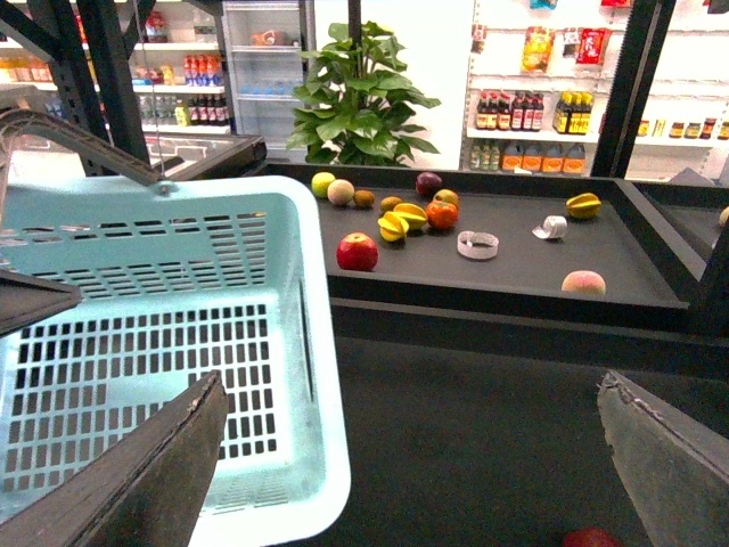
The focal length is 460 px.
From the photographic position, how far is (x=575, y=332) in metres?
0.733

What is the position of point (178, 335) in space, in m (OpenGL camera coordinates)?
(-0.212, -0.064, -0.512)

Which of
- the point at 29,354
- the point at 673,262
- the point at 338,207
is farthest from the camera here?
the point at 338,207

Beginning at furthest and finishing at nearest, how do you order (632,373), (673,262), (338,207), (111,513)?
1. (338,207)
2. (673,262)
3. (632,373)
4. (111,513)

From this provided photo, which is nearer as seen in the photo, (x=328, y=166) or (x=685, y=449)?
(x=685, y=449)

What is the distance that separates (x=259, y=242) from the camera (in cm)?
44.3

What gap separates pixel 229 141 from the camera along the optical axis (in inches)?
61.20

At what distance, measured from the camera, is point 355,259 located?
1010 mm

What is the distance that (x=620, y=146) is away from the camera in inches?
65.79

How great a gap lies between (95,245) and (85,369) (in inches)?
6.33

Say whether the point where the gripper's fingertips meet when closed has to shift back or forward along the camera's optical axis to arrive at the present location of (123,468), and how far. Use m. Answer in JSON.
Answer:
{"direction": "back", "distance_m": 0.034}

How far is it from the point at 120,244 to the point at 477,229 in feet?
3.253

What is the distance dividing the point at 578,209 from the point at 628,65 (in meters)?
0.672

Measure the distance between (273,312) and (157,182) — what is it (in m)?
0.210

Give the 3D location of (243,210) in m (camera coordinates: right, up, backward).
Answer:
(-0.106, 0.060, -0.396)

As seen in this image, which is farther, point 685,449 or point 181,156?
point 181,156

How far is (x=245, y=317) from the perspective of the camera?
1.690ft

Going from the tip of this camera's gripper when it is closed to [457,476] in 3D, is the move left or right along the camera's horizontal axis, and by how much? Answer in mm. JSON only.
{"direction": "right", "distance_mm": 111}

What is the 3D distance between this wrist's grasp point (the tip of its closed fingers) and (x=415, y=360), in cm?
68.2

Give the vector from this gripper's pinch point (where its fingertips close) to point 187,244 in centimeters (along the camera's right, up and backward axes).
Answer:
(-17.5, 5.5, -32.6)

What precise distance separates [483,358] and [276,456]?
0.429 metres

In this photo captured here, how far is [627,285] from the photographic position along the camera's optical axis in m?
0.985

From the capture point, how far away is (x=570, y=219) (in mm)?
1296

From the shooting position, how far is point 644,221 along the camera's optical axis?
1.172 metres

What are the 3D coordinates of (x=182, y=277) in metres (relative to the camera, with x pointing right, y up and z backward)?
(-0.194, 0.001, -0.481)

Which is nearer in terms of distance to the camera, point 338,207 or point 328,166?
point 338,207

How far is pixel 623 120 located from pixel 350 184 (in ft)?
3.443
